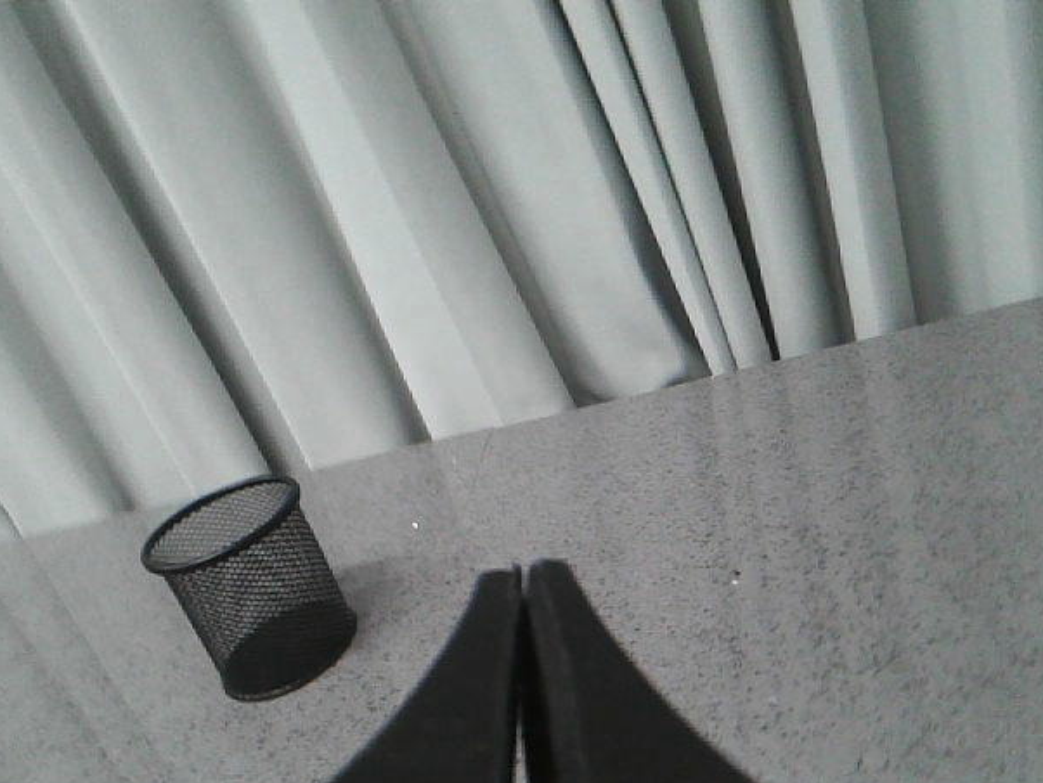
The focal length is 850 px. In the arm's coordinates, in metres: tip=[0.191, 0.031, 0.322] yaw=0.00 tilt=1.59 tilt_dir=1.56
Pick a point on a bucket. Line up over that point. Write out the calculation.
Bucket: at (248, 588)
Spot straight below the gripper: below the picture
Offset right in the picture ~ -0.196 m
Offset up in the picture ~ 0.290 m
Picture right, in the arm's axes = (cos(yaw), sin(yaw)) = (cos(0.00), sin(0.00)) = (1.000, 0.000)
Picture up, in the arm's axes = (-sin(yaw), cos(yaw)) = (0.000, 1.000)
Move = offset right * picture right + offset up * picture up = -0.196 * (1.000, 0.000) + 0.290 * (0.000, 1.000) = (-0.196, 0.290) m
New position = tip + move = (0.191, 0.031) + (-0.196, 0.290) = (-0.005, 0.321) m
Length of the move = sqrt((-0.196)**2 + 0.290**2) = 0.350 m
Lined up already (within 0.02 m)? 0.350 >= 0.02, so no
